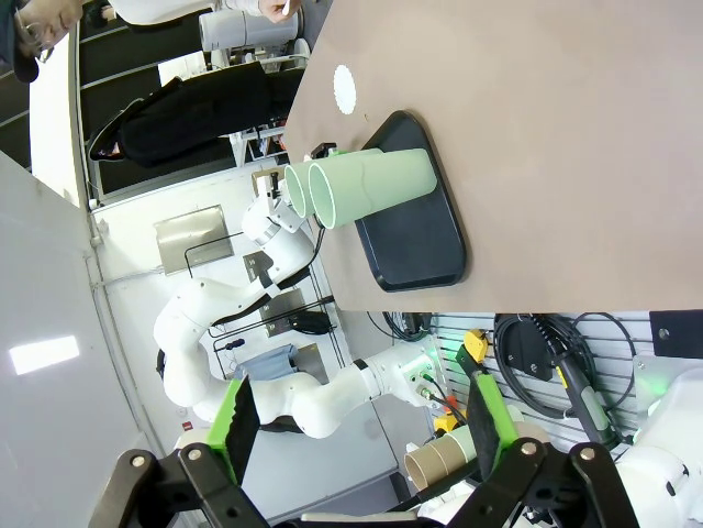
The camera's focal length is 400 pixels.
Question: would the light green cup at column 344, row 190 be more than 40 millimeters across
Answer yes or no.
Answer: Yes

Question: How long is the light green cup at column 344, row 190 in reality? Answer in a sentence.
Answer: End to end, the light green cup at column 344, row 190 spans about 170 millimeters.

